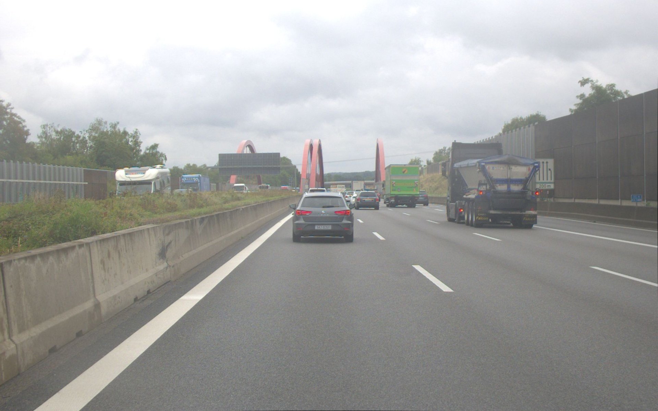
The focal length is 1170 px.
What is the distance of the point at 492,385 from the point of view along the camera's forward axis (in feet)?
30.1

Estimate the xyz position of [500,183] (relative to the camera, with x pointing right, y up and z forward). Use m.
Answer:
(6.76, 0.69, 45.67)

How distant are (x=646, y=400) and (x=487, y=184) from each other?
142ft

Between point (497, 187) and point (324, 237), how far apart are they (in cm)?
1626

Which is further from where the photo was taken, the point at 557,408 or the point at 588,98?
the point at 588,98

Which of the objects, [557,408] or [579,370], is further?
[579,370]

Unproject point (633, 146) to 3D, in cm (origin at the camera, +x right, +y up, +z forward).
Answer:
(1599, 285, 6113)

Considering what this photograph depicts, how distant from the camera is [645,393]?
8.84m

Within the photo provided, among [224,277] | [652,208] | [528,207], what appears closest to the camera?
[224,277]

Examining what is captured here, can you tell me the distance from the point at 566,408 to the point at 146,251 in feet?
29.0

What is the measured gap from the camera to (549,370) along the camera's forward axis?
389 inches

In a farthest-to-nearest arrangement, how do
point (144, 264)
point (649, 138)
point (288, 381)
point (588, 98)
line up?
point (588, 98), point (649, 138), point (144, 264), point (288, 381)

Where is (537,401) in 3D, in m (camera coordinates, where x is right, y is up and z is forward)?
(1.52, -1.44, 8.47)

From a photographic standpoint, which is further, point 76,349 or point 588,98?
point 588,98

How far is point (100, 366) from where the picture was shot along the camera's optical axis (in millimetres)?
9981

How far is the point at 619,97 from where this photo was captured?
7551 cm

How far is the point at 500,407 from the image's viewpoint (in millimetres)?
8227

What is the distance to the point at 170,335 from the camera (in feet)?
39.6

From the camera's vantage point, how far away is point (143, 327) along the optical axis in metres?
12.8

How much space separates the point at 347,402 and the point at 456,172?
50.4 metres

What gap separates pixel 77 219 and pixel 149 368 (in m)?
11.3

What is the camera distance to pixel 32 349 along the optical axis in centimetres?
951

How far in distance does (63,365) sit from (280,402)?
2502 mm
